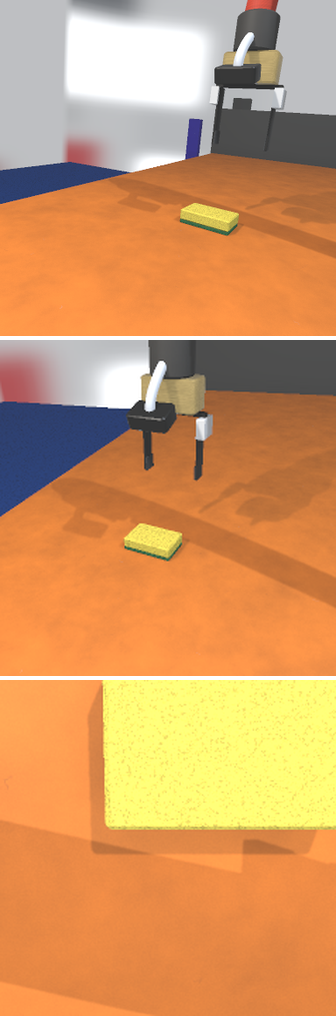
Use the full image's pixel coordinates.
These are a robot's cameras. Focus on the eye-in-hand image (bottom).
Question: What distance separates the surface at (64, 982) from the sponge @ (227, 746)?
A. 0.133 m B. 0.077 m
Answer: A

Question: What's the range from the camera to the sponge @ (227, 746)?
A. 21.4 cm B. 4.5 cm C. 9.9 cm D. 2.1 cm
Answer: A

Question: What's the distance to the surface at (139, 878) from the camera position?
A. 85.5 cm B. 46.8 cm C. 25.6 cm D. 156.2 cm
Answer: C

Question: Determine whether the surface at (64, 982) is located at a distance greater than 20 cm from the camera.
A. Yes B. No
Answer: A

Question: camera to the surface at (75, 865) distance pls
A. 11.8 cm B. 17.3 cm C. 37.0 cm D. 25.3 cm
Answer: D

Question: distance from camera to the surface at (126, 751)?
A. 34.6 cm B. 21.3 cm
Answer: B

